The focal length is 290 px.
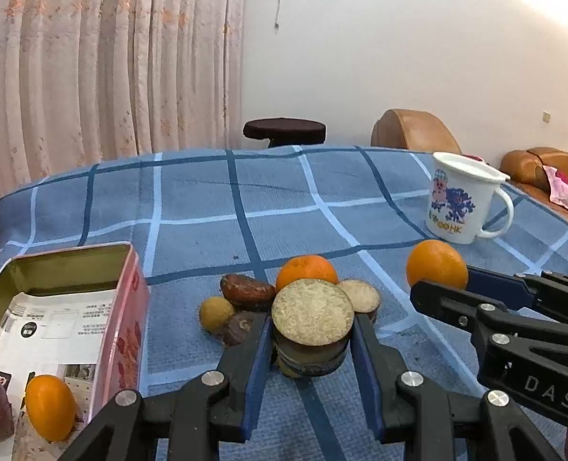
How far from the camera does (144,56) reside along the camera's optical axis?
1181 mm

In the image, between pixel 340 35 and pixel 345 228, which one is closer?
pixel 345 228

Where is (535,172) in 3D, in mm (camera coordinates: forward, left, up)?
(1642, -1949, 499)

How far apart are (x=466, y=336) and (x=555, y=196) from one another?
220.0 centimetres

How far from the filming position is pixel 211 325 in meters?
0.185

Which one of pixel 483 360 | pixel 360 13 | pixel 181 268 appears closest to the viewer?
pixel 483 360

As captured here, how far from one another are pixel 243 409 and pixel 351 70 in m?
2.557

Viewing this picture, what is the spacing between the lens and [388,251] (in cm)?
28.9

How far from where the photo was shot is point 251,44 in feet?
7.115

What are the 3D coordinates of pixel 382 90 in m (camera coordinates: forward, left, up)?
(2.159, -0.794, 1.180)

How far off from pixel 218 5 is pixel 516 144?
2.732m

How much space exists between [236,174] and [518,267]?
1.249ft

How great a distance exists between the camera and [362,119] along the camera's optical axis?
2.324 metres

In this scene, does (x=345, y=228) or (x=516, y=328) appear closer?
(x=516, y=328)

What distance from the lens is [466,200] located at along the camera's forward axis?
0.286 m

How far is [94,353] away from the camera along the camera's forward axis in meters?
0.164

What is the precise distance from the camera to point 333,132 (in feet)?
7.971

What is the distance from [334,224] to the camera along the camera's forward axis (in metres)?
0.338

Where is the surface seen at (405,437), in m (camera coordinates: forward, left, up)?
(0.058, -0.031, -0.055)

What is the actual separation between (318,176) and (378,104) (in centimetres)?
219.7

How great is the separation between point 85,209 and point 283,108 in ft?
7.670

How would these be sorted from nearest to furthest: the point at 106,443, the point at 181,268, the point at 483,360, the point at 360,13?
the point at 106,443 → the point at 483,360 → the point at 181,268 → the point at 360,13
